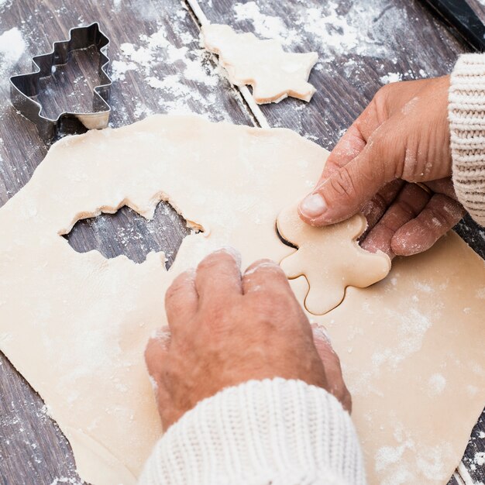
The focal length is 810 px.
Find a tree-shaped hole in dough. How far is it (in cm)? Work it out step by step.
Pixel: (132, 233)
Endpoints: (62, 235), (201, 230)
Apparent size = √((201 − 62)² + (235 − 230)²) = 139 px
True size ≈ 8.2 cm
Distance = focal length × true size / apparent size = 810 × 8.2 / 139 = 47.8 cm
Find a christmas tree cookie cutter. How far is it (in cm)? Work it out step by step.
Pixel: (47, 67)
Endpoints: (38, 131), (98, 25)
Apparent size = √((98 − 38)² + (131 − 25)²) = 122 px
True size ≈ 7.4 cm
Distance = focal length × true size / apparent size = 810 × 7.4 / 122 = 49.1 cm
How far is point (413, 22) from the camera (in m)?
0.568
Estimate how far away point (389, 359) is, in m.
0.445
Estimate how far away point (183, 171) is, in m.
0.478
